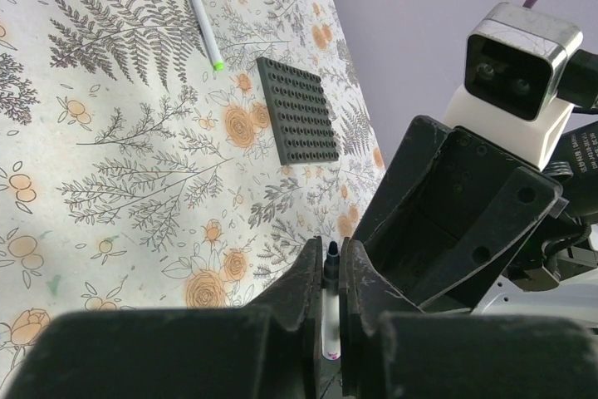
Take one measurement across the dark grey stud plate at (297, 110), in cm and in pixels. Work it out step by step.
Real size: about 12.6 cm
Opposite edges: (287, 65), (310, 163)
Apparent size = sqrt((310 - 287)^2 + (163 - 65)^2) = 101 px
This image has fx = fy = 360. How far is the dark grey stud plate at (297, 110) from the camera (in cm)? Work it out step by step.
Depth = focal length * real size / apparent size = 360 * 12.6 / 101 = 44.9 cm
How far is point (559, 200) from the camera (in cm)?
17.0
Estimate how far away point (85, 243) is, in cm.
22.3
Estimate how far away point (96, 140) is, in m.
0.241
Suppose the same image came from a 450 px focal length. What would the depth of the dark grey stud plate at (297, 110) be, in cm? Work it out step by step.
Depth = focal length * real size / apparent size = 450 * 12.6 / 101 = 56.1 cm
